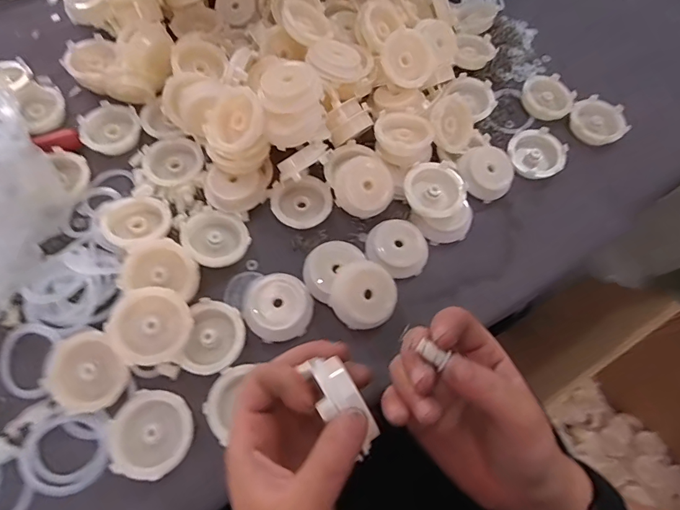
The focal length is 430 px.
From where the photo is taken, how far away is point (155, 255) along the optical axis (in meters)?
0.33

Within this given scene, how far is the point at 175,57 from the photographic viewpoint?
392 millimetres

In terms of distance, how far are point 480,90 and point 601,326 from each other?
544mm

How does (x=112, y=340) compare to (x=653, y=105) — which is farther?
(x=653, y=105)

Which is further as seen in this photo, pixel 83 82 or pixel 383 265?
pixel 83 82

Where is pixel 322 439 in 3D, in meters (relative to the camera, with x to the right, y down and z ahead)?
(-0.008, 0.079, 0.192)

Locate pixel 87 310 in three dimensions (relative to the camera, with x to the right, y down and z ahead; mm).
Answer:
(-193, 41, 329)

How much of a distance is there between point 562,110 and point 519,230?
145 millimetres

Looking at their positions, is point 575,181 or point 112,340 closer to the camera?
point 112,340

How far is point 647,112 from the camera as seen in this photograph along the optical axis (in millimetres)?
788

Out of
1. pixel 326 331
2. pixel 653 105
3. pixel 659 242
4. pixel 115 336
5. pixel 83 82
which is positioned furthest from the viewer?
pixel 659 242

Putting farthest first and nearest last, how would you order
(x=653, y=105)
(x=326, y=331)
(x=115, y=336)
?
(x=653, y=105)
(x=326, y=331)
(x=115, y=336)

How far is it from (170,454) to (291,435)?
12.4cm

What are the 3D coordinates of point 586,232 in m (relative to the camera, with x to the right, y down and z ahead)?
(0.241, -0.023, 0.419)

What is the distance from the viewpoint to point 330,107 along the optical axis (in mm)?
384

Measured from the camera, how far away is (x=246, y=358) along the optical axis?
1.101 ft

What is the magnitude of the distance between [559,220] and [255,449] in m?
0.35

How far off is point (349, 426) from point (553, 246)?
312mm

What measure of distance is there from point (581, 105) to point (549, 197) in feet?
0.39

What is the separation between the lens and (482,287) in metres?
0.39

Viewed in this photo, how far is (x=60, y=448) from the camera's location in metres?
0.31

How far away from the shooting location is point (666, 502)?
0.92 meters

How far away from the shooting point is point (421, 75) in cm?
40.0
